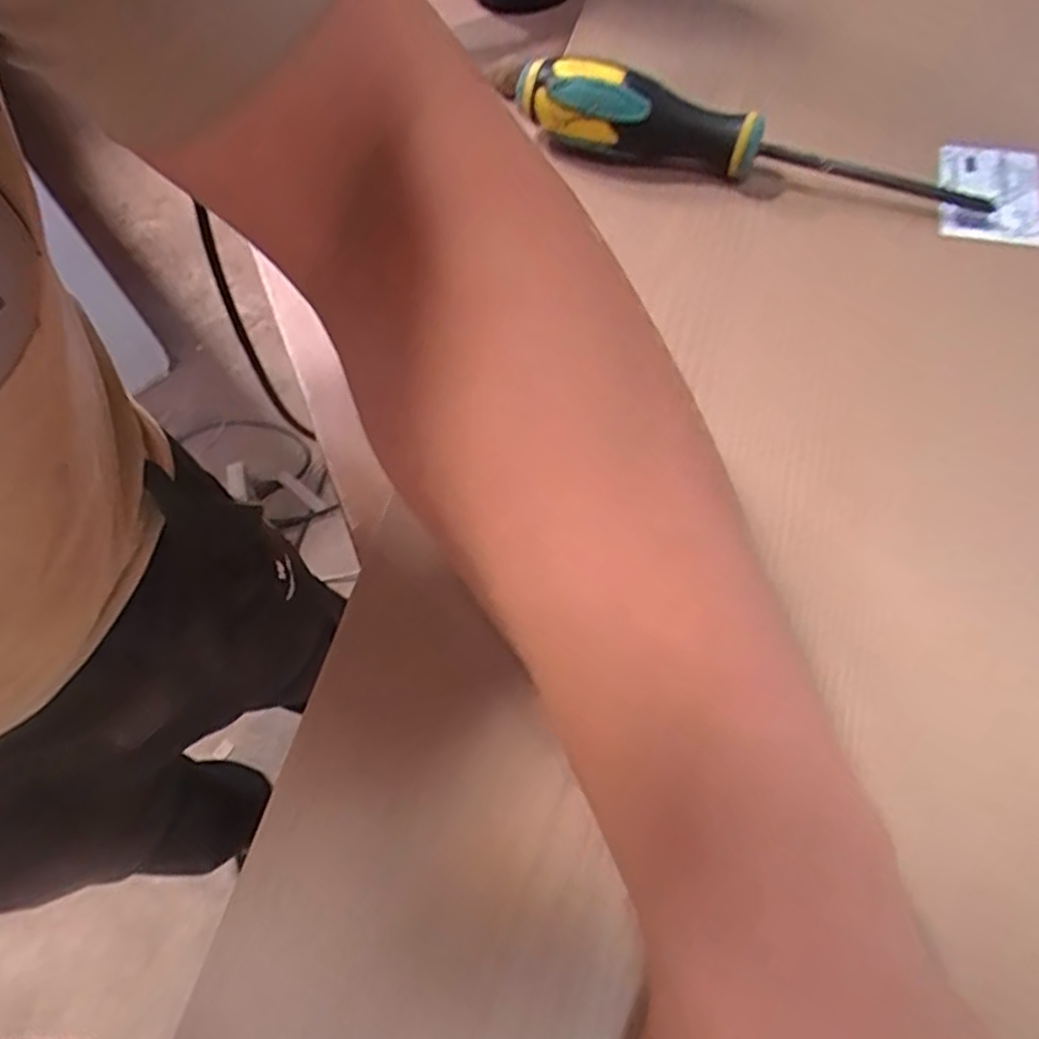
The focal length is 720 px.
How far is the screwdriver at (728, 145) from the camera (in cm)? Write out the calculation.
Edge pixels: (525, 62), (984, 213)
Real span across the line of sight ~ 21.1 cm
Span in pixels = sqrt((984 - 525)**2 + (213 - 62)**2) = 483 px
Depth = focal length * real span / span in pixels = 720 * 21.1 / 483 = 31.5 cm
